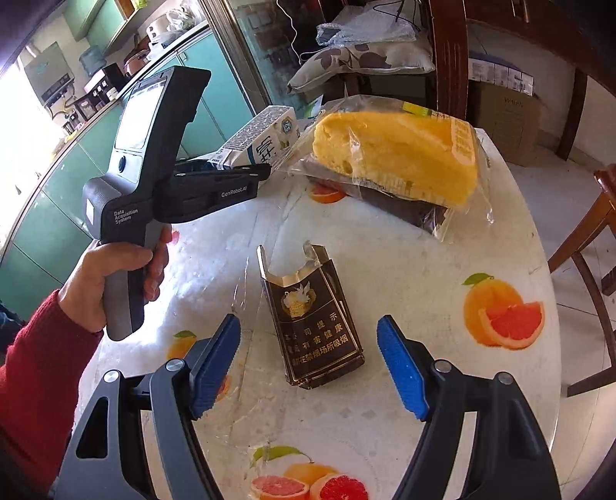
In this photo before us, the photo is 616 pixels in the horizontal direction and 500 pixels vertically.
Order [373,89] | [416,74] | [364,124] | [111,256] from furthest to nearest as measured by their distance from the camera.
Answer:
[373,89] > [416,74] > [364,124] > [111,256]

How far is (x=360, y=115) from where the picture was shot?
0.149m

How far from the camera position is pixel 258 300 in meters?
0.194

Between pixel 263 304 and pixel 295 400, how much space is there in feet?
0.266

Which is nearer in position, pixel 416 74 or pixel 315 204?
pixel 315 204

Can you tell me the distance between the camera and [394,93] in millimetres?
975

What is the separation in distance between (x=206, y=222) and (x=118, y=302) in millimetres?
154

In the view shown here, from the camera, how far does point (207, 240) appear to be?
0.817 feet

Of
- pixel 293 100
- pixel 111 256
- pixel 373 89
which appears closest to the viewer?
pixel 111 256

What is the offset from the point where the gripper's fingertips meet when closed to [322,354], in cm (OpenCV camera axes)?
(0.7, 2.0, 0.5)

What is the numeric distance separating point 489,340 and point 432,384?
0.103m

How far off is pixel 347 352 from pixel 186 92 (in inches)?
7.18

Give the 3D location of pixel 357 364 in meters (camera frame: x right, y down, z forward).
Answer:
(0.030, 0.063, 0.132)

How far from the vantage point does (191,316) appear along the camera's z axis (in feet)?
0.670

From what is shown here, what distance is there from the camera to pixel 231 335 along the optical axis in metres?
0.106

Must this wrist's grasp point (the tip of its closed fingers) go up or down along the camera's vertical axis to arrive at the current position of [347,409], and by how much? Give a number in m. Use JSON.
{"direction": "down", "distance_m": 0.063}

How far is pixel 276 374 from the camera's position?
0.158 meters

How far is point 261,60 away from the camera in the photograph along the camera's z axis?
52.3 cm

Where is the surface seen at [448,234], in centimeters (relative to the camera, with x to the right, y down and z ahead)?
(11.9, -2.1, 17.6)

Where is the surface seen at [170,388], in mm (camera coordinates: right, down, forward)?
(-46, 43, 61)

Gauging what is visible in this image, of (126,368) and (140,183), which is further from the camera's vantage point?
(126,368)

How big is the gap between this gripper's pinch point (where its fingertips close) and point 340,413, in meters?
0.069

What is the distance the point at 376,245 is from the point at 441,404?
0.147m

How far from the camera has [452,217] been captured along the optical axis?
182 mm

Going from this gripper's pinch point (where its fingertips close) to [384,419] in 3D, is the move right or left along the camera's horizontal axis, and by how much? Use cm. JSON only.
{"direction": "right", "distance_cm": 4.8}

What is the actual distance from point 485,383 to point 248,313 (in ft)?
0.571
